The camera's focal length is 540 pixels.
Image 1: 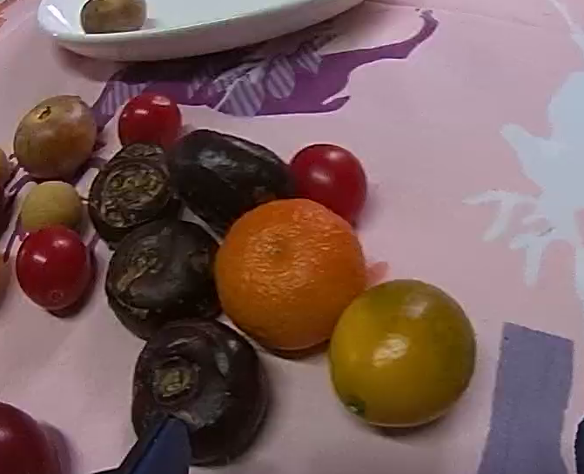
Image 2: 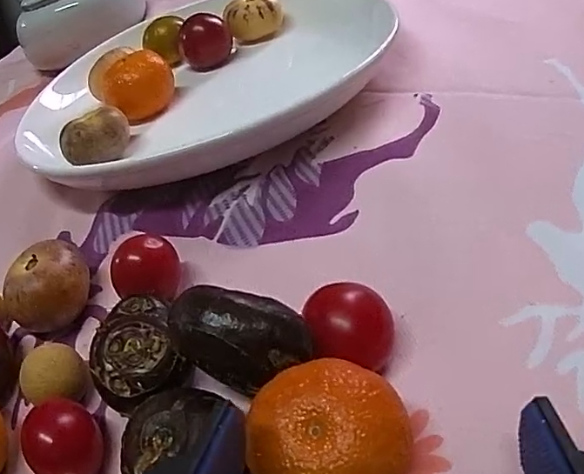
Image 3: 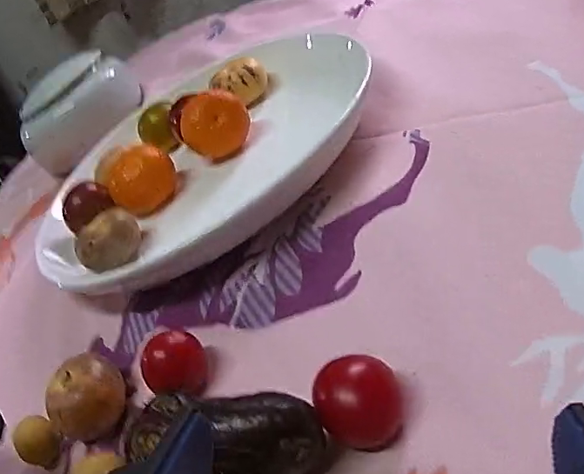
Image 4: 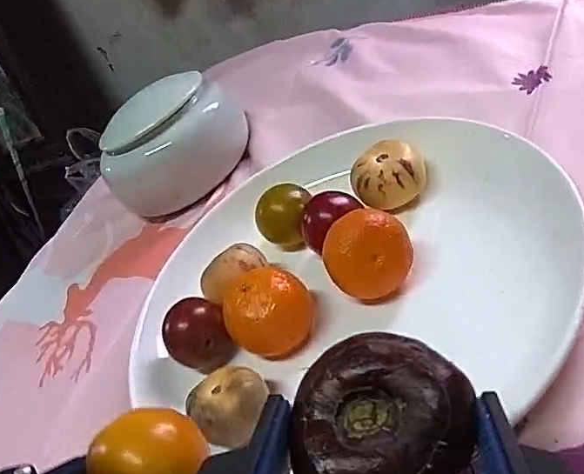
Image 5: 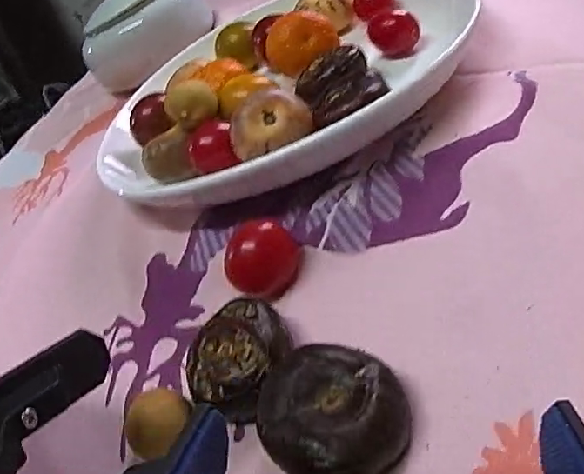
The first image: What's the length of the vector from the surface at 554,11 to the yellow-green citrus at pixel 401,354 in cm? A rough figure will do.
The actual distance between the surface at 554,11 and the yellow-green citrus at pixel 401,354 is close to 27 cm.
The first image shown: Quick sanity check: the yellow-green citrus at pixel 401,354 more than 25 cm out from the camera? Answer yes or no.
No.
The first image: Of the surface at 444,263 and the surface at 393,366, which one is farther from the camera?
Out of the surface at 393,366 and the surface at 444,263, the one further from the camera is the surface at 444,263.
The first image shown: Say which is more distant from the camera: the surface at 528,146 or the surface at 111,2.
Of the surface at 528,146 and the surface at 111,2, the one sitting further away is the surface at 111,2.
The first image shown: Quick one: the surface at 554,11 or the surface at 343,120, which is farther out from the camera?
For the surface at 343,120 versus the surface at 554,11, the deeper object is the surface at 554,11.
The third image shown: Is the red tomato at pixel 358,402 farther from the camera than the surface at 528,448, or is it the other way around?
Between the red tomato at pixel 358,402 and the surface at 528,448, the object deeper in the scene is the red tomato at pixel 358,402.
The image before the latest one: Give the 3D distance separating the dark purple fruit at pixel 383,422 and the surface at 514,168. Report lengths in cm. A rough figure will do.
The dark purple fruit at pixel 383,422 and the surface at 514,168 are 21 cm apart.
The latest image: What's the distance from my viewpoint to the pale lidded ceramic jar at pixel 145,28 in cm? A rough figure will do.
The distance between the lens and the pale lidded ceramic jar at pixel 145,28 is 47 cm.
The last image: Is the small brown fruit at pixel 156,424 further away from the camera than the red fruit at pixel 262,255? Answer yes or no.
No.
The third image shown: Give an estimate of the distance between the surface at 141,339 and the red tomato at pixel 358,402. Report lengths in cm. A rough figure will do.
A string stretched from the surface at 141,339 to the red tomato at pixel 358,402 would measure 14 cm.
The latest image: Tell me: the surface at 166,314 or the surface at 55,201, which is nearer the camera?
Out of the surface at 166,314 and the surface at 55,201, closest to the camera is the surface at 166,314.
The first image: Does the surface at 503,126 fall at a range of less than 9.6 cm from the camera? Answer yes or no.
No.
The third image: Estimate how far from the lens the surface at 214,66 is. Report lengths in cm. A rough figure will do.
The camera is separated from the surface at 214,66 by 44 cm.
